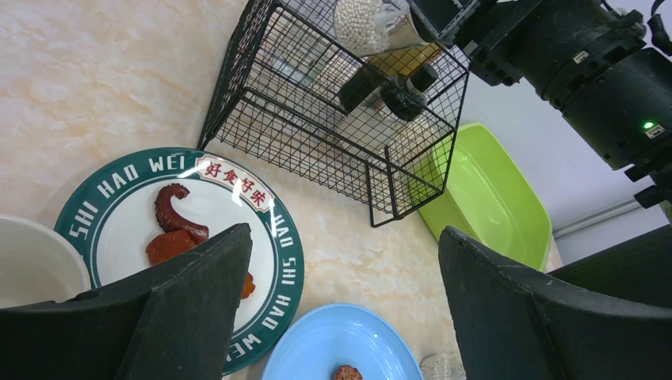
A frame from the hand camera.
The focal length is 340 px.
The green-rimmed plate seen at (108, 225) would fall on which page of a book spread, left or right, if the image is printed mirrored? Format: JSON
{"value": "right"}

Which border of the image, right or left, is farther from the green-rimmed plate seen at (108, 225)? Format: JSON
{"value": "right"}

